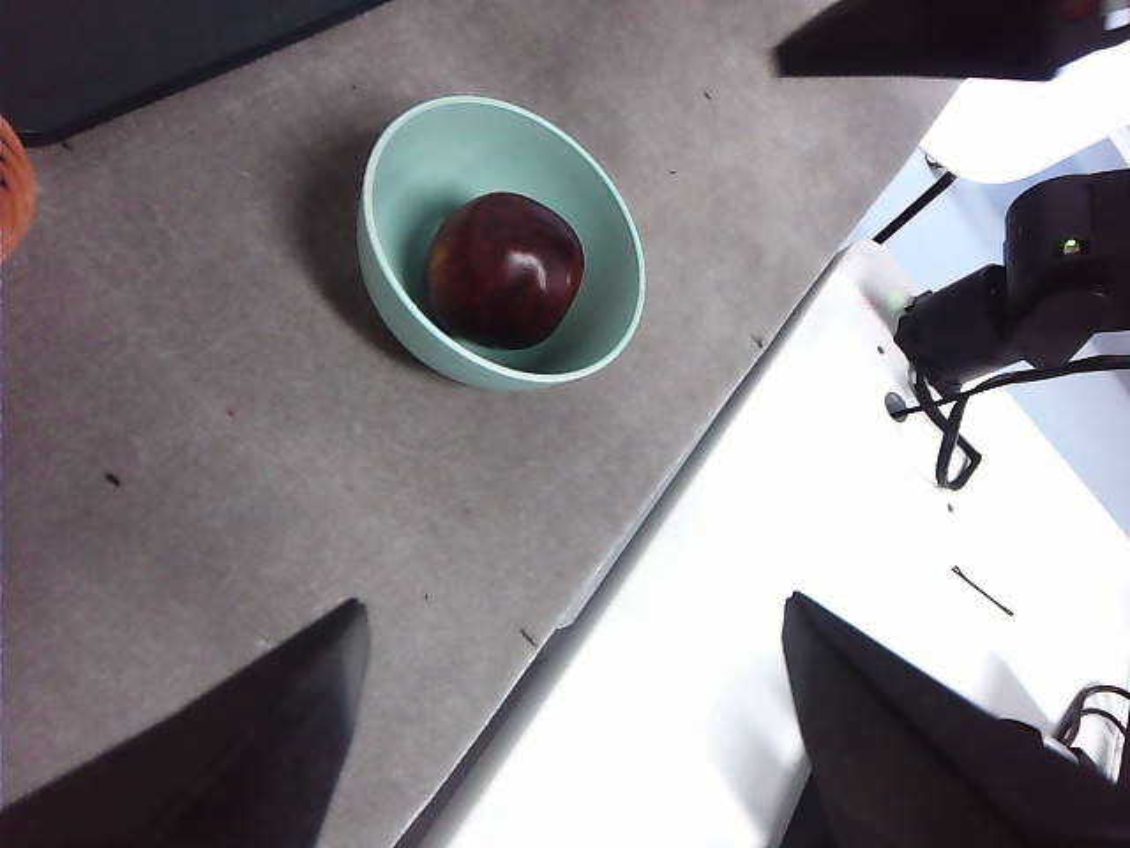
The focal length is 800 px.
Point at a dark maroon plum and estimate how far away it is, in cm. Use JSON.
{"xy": [507, 257], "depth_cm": 30.1}
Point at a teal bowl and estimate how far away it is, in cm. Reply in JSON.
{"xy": [449, 151], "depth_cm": 33.0}
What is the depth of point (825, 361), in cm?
47.6
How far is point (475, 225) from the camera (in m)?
0.302
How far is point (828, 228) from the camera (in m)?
0.520
